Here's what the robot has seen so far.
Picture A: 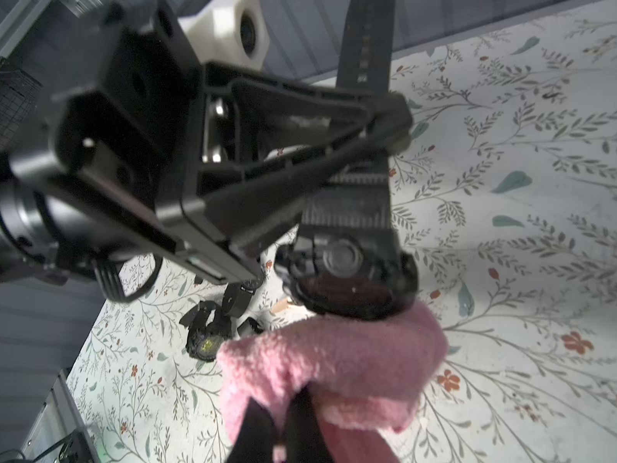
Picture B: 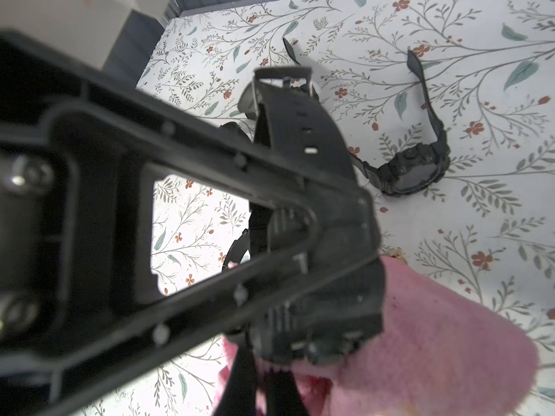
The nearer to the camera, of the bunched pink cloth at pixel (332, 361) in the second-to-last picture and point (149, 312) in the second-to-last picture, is the bunched pink cloth at pixel (332, 361) in the second-to-last picture.
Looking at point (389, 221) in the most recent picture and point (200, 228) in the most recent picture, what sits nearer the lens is point (389, 221) in the most recent picture.
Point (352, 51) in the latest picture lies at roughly 12.2 inches from the camera.
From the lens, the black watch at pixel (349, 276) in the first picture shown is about 3.4 inches away.
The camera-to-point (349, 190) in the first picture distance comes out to 3.7 inches.
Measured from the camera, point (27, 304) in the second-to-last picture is 20.1 inches away.
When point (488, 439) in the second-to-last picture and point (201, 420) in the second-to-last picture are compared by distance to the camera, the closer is point (488, 439) in the second-to-last picture.
